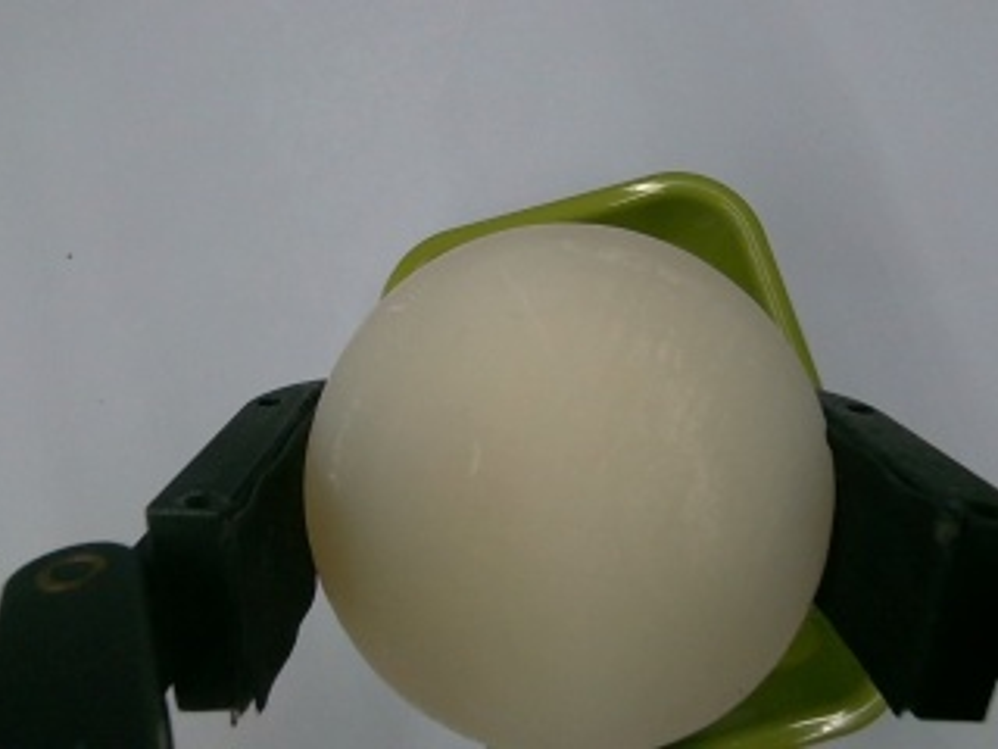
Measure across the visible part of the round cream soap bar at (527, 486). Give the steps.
True size ≈ 6.0 cm
Opposite edges: (307, 486), (831, 486)
Size in the image = 831 − 307 = 524 px
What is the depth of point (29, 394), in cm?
19.7
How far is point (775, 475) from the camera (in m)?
0.072
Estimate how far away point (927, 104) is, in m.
0.202
